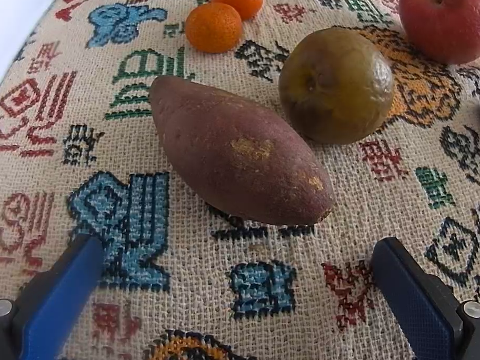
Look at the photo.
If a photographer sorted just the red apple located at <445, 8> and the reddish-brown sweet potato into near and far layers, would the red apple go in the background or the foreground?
The background

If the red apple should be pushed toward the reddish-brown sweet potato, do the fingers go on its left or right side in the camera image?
Right

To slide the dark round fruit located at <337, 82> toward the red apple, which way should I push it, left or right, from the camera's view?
Right

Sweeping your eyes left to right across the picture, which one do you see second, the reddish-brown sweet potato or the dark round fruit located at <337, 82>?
The dark round fruit

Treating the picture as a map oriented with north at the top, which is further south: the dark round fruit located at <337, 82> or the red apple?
The dark round fruit

